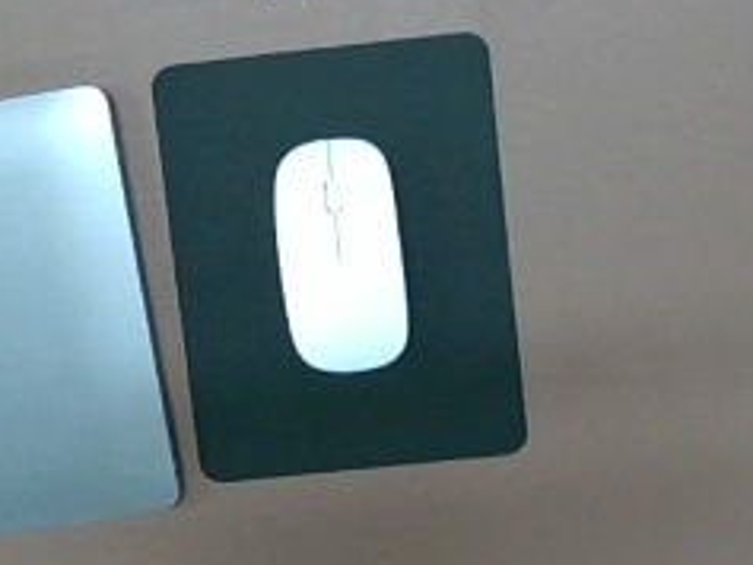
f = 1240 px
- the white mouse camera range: 595mm
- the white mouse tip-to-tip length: 113mm
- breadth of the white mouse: 57mm
